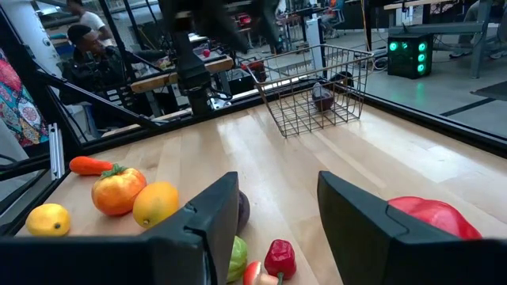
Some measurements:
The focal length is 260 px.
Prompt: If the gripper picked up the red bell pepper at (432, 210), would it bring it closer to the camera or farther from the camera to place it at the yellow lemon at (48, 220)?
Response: Farther.

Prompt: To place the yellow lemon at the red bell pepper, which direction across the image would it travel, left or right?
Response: Right.

